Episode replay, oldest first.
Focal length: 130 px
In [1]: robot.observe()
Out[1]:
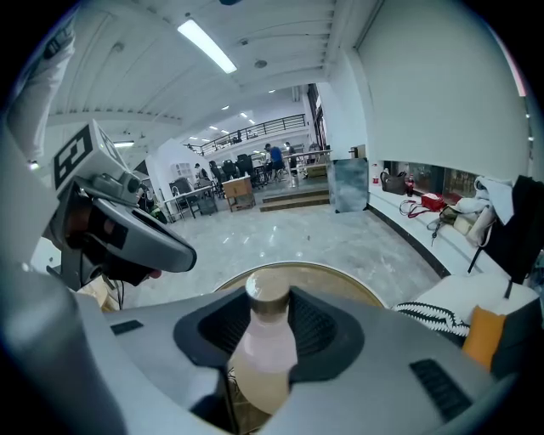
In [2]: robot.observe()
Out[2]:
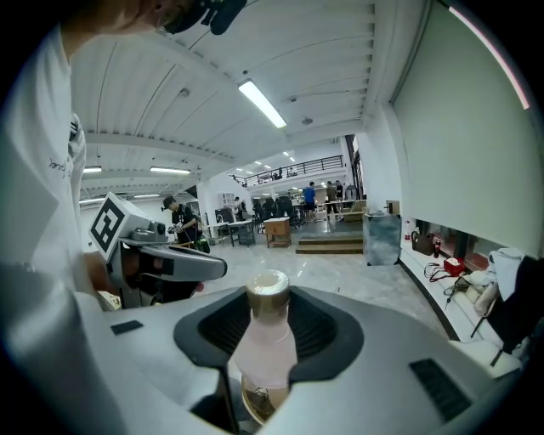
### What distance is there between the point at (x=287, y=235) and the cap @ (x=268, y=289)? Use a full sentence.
The distance of the point at (x=287, y=235) from the cap @ (x=268, y=289) is about 10.5 ft.

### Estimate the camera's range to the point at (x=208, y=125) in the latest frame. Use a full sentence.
In camera coordinates, the point at (x=208, y=125) in the latest frame has a depth of 6.4 ft.

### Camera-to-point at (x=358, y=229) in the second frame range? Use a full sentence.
The point at (x=358, y=229) in the second frame appears at a camera distance of 9.6 ft.

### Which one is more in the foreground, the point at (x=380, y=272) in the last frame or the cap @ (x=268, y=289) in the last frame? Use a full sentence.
In the depth comparison of the point at (x=380, y=272) in the last frame and the cap @ (x=268, y=289) in the last frame, the closer one is the cap @ (x=268, y=289) in the last frame.

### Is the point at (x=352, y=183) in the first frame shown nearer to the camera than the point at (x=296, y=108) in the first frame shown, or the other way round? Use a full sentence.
Comparing the point at (x=296, y=108) in the first frame shown with the point at (x=352, y=183) in the first frame shown, the nearer to the camera is the point at (x=352, y=183) in the first frame shown.

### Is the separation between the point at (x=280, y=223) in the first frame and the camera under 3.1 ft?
No

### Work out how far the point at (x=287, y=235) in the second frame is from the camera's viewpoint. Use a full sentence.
The range from the camera to the point at (x=287, y=235) in the second frame is 10.7 ft.

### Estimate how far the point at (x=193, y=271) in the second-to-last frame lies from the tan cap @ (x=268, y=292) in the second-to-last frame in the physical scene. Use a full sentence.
In the real scene, the tan cap @ (x=268, y=292) in the second-to-last frame and the point at (x=193, y=271) in the second-to-last frame are separated by 5.0 ft, point to point.

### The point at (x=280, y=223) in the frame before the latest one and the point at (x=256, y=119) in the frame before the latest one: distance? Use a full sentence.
The actual distance between the point at (x=280, y=223) in the frame before the latest one and the point at (x=256, y=119) in the frame before the latest one is close to 14.4 ft.

